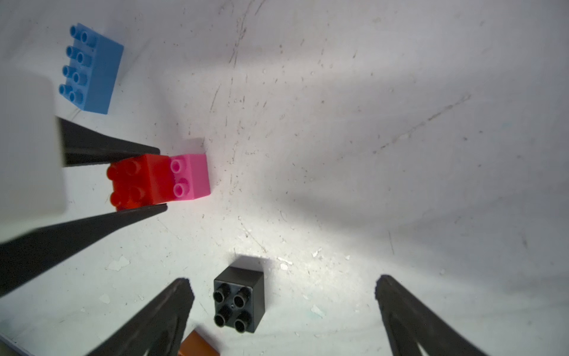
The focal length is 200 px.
How far does the camera sit from the black brick @ 240,296, in millimetres?
=> 133 mm.
Work out how far the blue brick @ 90,68 is from the camera's viewpoint. Answer in millimetres.
=> 171 mm.
The spot at 188,78 nearer to the lens than the spot at 316,108? Reply YES or NO.
=> NO.
is the spot at 500,90 behind the spot at 305,286 depth-wise
Reply YES or NO.
=> NO.
